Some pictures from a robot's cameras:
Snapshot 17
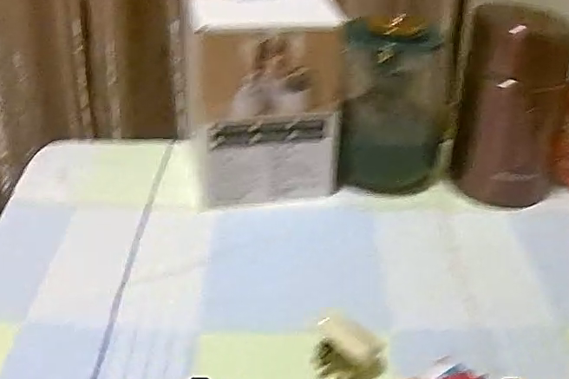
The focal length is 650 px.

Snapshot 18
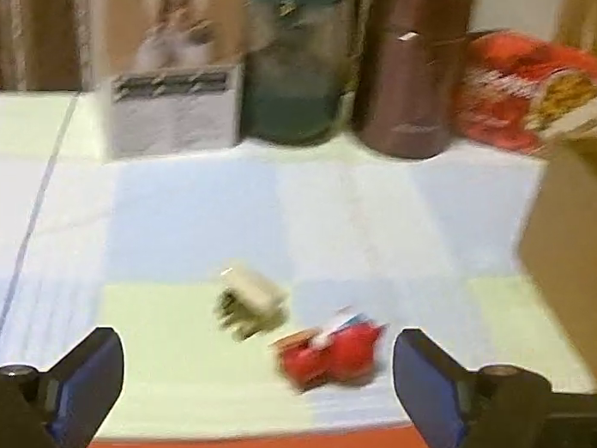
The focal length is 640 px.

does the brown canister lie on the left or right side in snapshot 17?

Right

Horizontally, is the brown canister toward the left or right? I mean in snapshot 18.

Right

